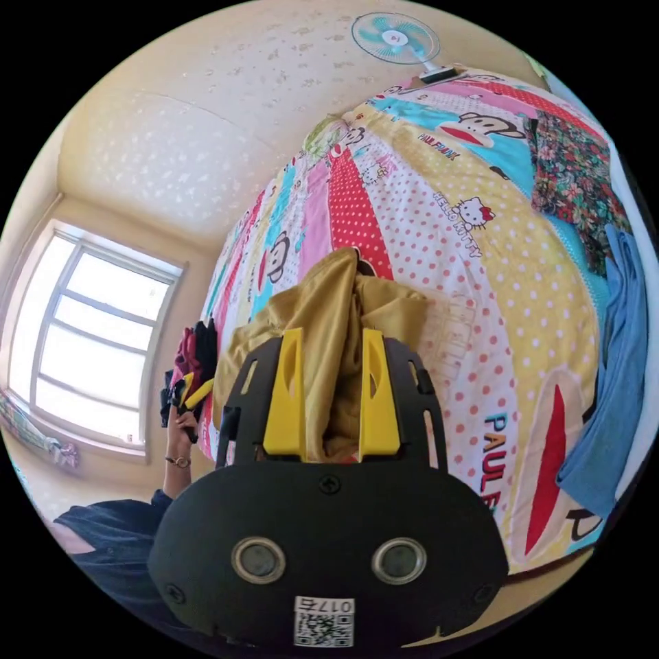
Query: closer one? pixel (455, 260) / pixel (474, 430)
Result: pixel (474, 430)
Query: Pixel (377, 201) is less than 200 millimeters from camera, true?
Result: no
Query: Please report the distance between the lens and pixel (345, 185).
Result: about 400 millimeters
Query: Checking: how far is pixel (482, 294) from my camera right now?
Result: about 163 millimeters
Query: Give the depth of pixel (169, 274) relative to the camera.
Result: about 1530 millimeters
